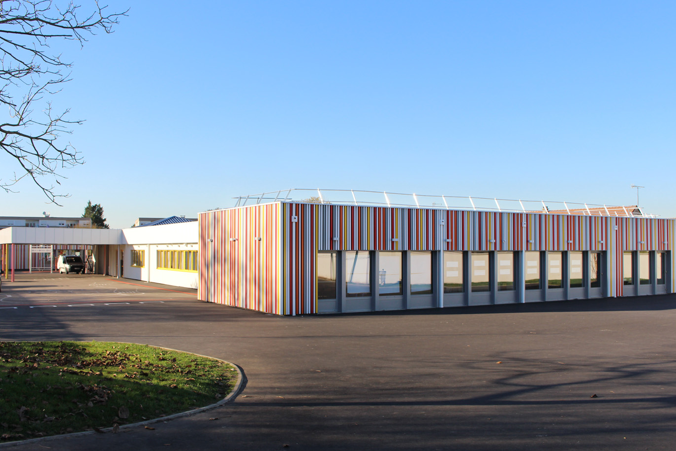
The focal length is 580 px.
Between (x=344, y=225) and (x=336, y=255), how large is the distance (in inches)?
46.6

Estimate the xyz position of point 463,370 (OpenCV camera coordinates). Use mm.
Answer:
(2297, 2648, 10620)

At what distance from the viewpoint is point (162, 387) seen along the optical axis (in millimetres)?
8441

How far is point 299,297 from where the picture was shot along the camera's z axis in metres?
20.7

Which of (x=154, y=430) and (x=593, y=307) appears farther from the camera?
(x=593, y=307)

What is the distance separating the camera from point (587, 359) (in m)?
11.9

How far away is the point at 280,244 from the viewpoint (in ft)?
67.0

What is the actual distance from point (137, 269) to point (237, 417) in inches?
1533

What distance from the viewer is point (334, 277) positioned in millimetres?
21934

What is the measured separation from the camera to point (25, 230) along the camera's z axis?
1623 inches

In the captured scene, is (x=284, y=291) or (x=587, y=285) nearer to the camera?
(x=284, y=291)

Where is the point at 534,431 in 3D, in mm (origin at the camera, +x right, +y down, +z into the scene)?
(2339, 2446, 6917)

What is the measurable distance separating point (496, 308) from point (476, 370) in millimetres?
13890

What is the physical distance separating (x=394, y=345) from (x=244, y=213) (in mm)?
11057

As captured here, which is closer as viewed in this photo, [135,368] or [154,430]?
[154,430]

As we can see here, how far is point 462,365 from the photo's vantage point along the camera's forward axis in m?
11.1

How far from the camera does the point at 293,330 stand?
53.6 ft

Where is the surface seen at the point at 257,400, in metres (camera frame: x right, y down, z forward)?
(-1.16, 2.50, 8.31)

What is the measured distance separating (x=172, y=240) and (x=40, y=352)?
995 inches

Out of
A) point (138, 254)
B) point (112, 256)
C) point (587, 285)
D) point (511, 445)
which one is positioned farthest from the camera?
point (112, 256)

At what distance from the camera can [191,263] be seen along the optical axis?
33.6 metres

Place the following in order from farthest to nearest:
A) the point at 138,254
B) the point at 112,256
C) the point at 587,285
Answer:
the point at 112,256 → the point at 138,254 → the point at 587,285

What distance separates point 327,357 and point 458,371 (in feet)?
9.08
